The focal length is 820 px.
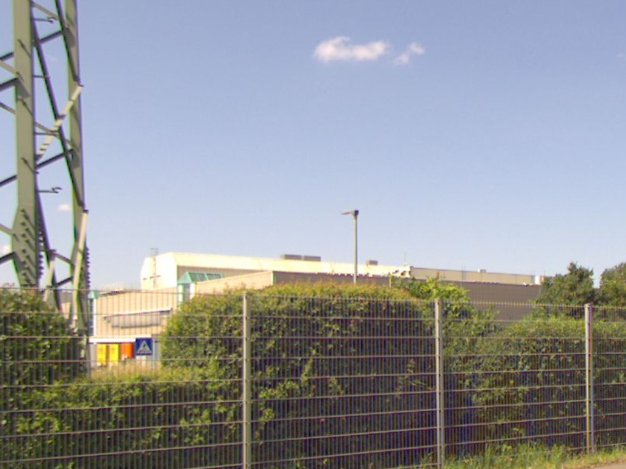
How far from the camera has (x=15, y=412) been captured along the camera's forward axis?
7.66 metres

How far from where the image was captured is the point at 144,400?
8.29 metres

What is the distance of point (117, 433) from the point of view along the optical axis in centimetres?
817

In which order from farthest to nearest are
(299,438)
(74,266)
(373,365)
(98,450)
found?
(74,266) → (373,365) → (299,438) → (98,450)

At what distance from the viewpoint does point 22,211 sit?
9.87 metres

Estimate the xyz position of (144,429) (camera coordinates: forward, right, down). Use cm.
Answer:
(824, -166, 188)

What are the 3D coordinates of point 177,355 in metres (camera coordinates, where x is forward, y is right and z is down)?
(9.08, -1.46, 1.27)

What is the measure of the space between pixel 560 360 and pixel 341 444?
11.5 feet

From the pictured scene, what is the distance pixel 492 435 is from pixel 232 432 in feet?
11.6

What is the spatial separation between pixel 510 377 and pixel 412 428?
1.61 meters

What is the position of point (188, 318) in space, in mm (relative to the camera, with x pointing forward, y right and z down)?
(9112, -1334, 888)

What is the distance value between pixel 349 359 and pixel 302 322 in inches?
26.6

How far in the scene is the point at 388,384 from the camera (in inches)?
391

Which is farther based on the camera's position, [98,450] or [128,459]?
[128,459]

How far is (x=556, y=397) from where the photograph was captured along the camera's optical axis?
1071 centimetres

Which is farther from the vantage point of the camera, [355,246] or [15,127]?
[355,246]

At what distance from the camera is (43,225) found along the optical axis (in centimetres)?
1071

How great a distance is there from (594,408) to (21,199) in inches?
299

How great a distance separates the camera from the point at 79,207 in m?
13.7

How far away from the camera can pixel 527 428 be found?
10500 mm

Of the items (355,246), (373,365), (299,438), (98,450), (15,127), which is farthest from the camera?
(355,246)

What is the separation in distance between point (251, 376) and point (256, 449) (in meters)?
1.04
